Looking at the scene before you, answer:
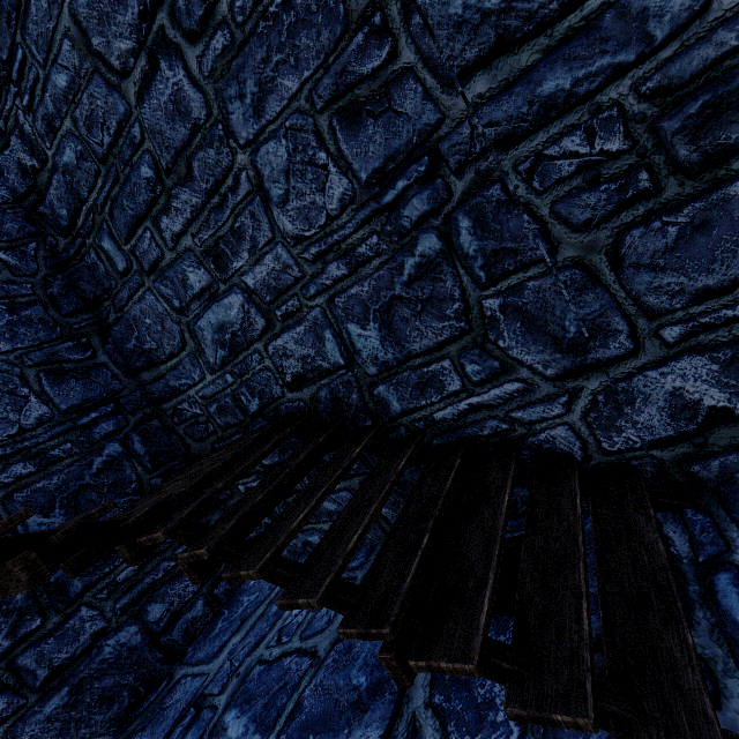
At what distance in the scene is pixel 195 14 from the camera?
280cm

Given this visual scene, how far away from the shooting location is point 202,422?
4.63 m

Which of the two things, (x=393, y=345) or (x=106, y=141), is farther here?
(x=106, y=141)

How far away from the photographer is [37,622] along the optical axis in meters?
3.35

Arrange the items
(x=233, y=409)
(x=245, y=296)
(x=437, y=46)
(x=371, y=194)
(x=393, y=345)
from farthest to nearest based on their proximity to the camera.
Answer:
(x=233, y=409) → (x=245, y=296) → (x=393, y=345) → (x=371, y=194) → (x=437, y=46)

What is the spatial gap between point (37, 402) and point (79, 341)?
87 centimetres

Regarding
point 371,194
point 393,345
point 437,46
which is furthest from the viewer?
point 393,345

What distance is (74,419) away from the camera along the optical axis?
4145mm

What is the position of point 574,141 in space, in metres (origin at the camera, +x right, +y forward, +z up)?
(1.17, 2.11, 1.30)

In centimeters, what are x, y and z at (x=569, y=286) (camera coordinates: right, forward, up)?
(129, 237, 53)

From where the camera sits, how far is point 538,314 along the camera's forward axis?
2.51m

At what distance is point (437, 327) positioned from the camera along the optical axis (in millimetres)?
2855

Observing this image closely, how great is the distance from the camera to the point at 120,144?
359cm

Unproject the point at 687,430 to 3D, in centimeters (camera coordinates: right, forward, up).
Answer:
(204, 237, -39)

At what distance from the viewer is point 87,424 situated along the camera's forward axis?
4.22 meters

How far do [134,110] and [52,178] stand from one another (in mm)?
1704

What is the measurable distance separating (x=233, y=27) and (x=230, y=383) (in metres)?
3.09

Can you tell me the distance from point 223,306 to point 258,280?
0.58 meters

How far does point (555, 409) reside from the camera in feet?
8.81

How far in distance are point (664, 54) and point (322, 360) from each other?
291 cm

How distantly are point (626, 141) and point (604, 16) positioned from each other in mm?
604

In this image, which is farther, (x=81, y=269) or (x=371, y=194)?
(x=81, y=269)

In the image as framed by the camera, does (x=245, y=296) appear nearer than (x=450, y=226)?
No
